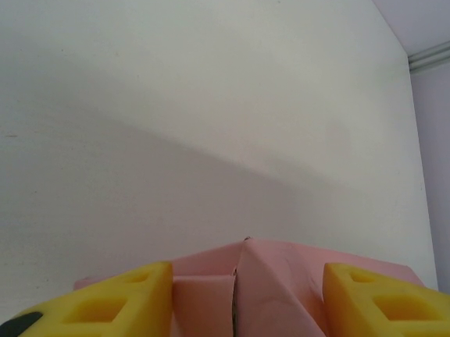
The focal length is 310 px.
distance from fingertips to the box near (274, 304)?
1.3cm
